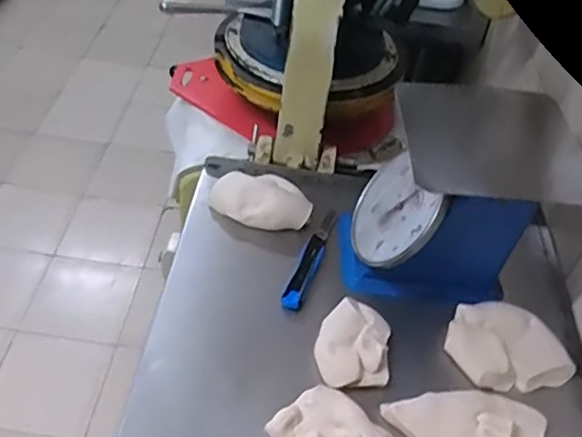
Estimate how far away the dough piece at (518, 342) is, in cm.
85.6
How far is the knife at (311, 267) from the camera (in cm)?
95.6
